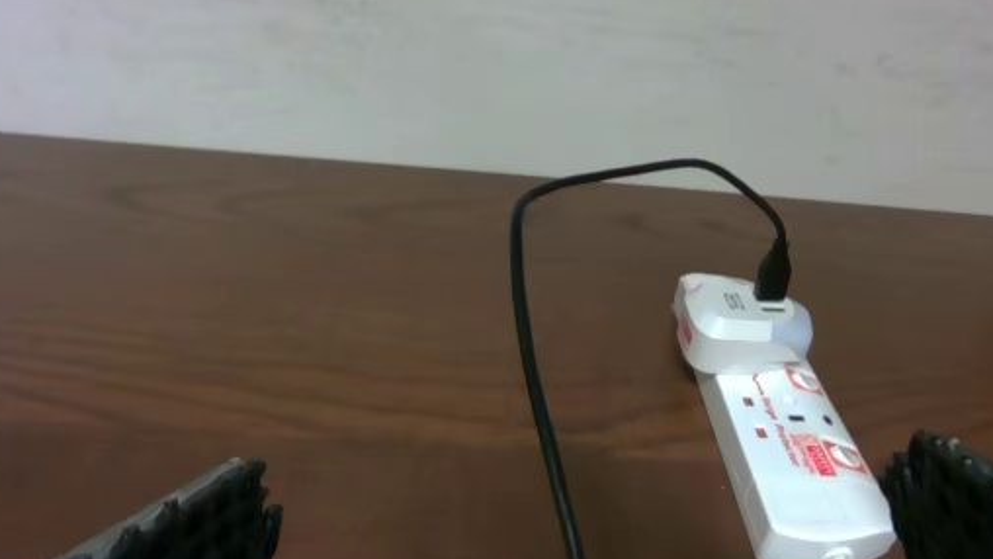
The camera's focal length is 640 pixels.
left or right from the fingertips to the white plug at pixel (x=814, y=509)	right
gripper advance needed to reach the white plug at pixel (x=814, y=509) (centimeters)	13
